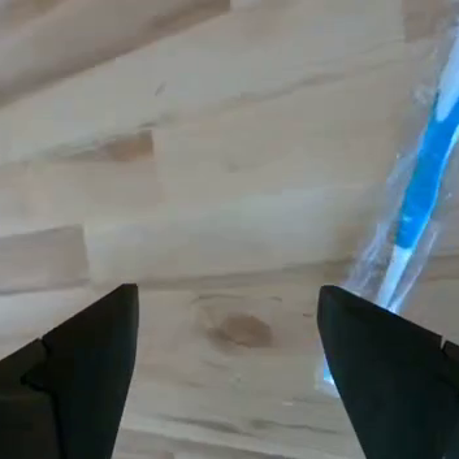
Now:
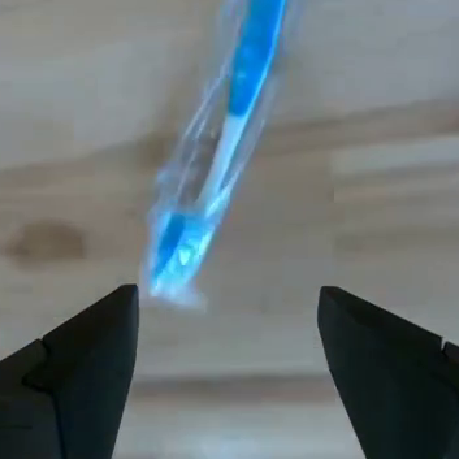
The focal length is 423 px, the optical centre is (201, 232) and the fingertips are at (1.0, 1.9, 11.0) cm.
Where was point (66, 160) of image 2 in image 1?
[266, 270]
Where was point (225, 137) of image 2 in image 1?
[394, 263]
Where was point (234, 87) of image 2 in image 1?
[401, 227]
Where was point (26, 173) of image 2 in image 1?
[235, 278]
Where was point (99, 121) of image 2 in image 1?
[294, 244]
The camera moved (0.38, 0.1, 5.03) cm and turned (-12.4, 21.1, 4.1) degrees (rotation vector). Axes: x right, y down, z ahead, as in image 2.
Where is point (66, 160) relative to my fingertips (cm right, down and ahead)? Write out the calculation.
Same point in image 1: (266, 270)
Lens distortion: small
Without the rotation = (266, 270) rotated by (12.4, -21.1, -4.1) degrees = (107, 178)
Parallax in x = 107 - 66 = 41 px
Pixels from centre = 107 - 201 = -94 px
Depth = (focal length * move right - pixels from centre * move ahead) / parallax = (423 * 0.38 - (-94) * 5.03) / 41 = (160.74 - (-472.82)) / 41 = 633.56 / 41 = 15.5 cm
Right of the camera = (x - centre x) * depth / focal length = (66 - 201) * 15.5 / 423 = -4.9 cm
Down from the camera = (y - centre y) * depth / focal length = (160 - 232) * 15.5 / 423 = -2.6 cm
From the fingertips = (right, down, depth) - fingertips = (-4.9, -2.6, 15.5) - (1.0, 1.9, 11.0) = (-5.9, -4.5, 4.5) cm
Between the fingers? no
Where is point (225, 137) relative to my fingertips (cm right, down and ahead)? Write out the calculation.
Same point in image 1: (394, 263)
Lens distortion: small
Without the rotation = (394, 263) rotated by (12.4, -21.1, -4.1) degrees = (225, 164)
Parallax in y = 164 - 137 = 27 px
Pixels from centre = 164 - 232 = -68 px
Depth = (focal length * move down - pixels from centre * move ahead) / parallax = (423 * 0.1 - (-68) * 5.03) / 27 = (42.3 - (-342.04)) / 27 = 384.34 / 27 = 14.2 cm
Right of the camera = (x - centre x) * depth / focal length = (225 - 201) * 14.2 / 423 = 0.8 cm
Down from the camera = (y - centre y) * depth / focal length = (137 - 232) * 14.2 / 423 = -3.2 cm
From the fingertips = (right, down, depth) - fingertips = (0.8, -3.2, 14.2) - (1.0, 1.9, 11.0) = (-0.2, -5.1, 3.2) cm
Between the fingers? no
